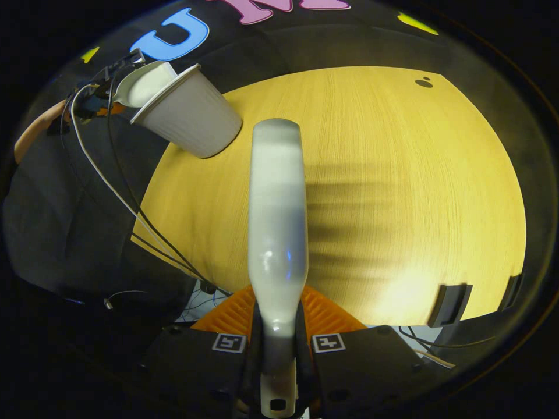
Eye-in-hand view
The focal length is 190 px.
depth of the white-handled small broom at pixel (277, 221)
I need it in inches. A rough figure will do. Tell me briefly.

Its depth is about 4 inches.

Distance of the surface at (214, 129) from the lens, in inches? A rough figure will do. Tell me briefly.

Around 14 inches.

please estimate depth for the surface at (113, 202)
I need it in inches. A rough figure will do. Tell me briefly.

It's 25 inches away.

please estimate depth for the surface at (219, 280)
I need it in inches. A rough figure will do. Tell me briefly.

The depth is 12 inches.

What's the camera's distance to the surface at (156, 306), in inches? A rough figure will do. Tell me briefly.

35 inches.

